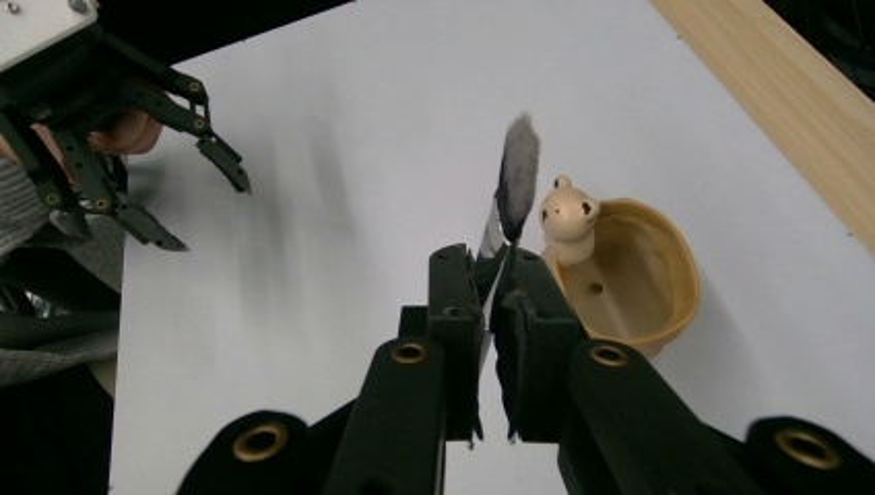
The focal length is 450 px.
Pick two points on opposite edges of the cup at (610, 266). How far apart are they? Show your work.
Actual size ≈ 7.3 cm
Edge pixels: (546, 243), (699, 299)
Apparent size = √((699 − 546)² + (299 − 243)²) = 163 px
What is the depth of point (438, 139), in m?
0.371
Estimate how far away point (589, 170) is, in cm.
33.3
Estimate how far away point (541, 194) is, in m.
0.330
